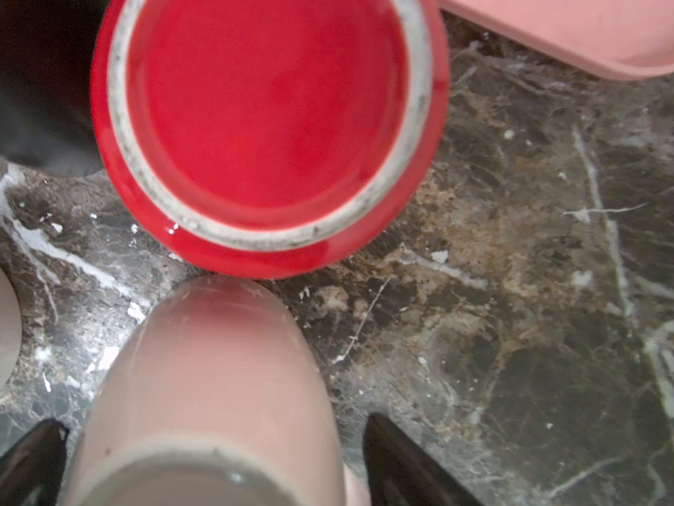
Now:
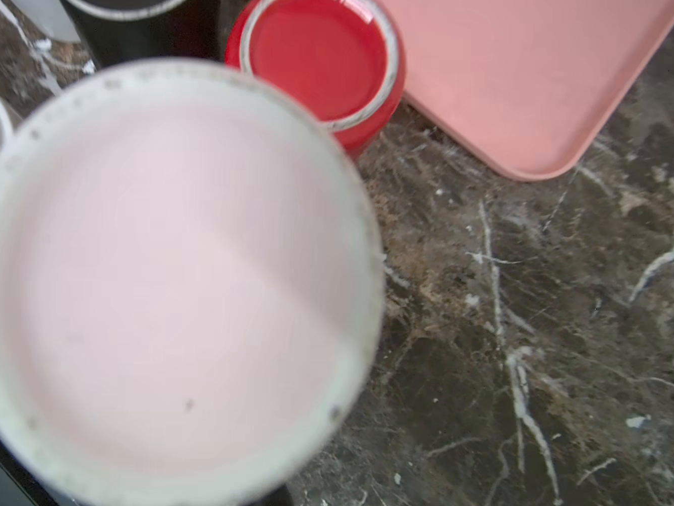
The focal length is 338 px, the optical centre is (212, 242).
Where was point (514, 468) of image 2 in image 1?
[671, 482]
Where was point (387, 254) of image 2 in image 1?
[448, 250]
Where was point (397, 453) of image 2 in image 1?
[508, 503]
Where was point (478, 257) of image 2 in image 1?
[582, 214]
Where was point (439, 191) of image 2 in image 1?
[508, 133]
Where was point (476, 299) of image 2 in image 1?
[588, 276]
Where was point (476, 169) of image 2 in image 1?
[561, 79]
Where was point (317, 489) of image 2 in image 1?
out of view
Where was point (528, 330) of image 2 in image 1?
[672, 297]
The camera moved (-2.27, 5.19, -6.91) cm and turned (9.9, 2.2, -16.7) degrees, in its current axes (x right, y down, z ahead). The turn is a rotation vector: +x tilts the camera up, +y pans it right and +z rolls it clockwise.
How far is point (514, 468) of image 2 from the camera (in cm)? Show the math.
In image 1: (671, 482)
Lens distortion: small, but non-square pixels can throw off triangulation
Depth: about 20.2 cm
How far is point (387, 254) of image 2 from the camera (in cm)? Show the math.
In image 1: (448, 250)
Lens distortion: small
With the camera's turn undone = (448, 250) rotated by (-9.9, -2.2, 16.7) degrees = (417, 375)
Disparity in y = 375 - 254 = 121 px
Pixels from centre = 375 - 242 = 133 px
Depth = (focal length * move down - pixels from centre * move ahead) / disparity = (338 * 5.19 - 133 * (-6.91)) / 121 = (1754.22 - (-919.03)) / 121 = 2673.25 / 121 = 22.1 cm
